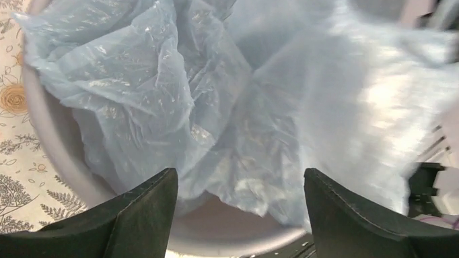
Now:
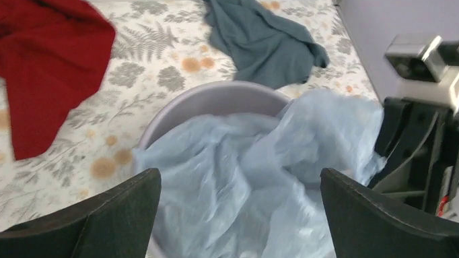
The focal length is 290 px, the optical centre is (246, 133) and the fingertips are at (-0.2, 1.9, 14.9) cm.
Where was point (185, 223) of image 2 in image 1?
[139, 139]
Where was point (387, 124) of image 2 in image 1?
out of view
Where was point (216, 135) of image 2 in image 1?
out of view
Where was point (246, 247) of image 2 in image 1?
[247, 172]
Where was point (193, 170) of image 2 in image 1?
[138, 40]
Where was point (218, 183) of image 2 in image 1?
[190, 62]
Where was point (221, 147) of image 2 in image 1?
[188, 3]
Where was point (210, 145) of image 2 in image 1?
out of view
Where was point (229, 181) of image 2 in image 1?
[211, 55]
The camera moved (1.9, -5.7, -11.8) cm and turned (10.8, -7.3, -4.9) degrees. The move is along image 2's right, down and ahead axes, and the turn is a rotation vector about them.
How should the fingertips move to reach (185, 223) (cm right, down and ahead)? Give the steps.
Same point in image 1: (139, 139)
Lens distortion: small
Without the rotation = (139, 139) rotated by (-10.8, 7.3, 4.9) degrees = (175, 186)
Disparity in y = 186 - 223 = -37 px
Pixels from centre = 186 - 133 = 53 px
Depth = (focal length * move down - pixels from centre * move ahead) / disparity = (290 * (-5.7) - 53 * (-11.8)) / (-37) = (-1653 - (-625.4)) / (-37) = -1027.6 / (-37) = 27.8 cm
Right of the camera = (x - centre x) * depth / focal length = (185 - 246) * 27.8 / 290 = -5.8 cm
Down from the camera = (y - centre y) * depth / focal length = (223 - 133) * 27.8 / 290 = 8.6 cm
Offset = (right, down, depth) - fingertips = (-5.8, 8.6, 27.8) - (-0.2, 1.9, 14.9) = (-5.6, 6.7, 12.9) cm
Is that point where the fingertips would close? no
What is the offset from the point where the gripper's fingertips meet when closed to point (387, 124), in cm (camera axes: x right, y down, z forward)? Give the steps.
Same point in image 1: out of view, so can't triangulate
Estimated depth ≈ 26.8 cm
Right of the camera = (x - centre x) * depth / focal length = (387 - 246) * 26.8 / 290 = 13.0 cm
Down from the camera = (y - centre y) * depth / focal length = (124 - 133) * 26.8 / 290 = -0.8 cm
Offset = (right, down, depth) - fingertips = (13.0, -0.8, 26.8) - (-0.2, 1.9, 14.9) = (13.2, -2.7, 11.9) cm
Is that point where the fingertips would close? no
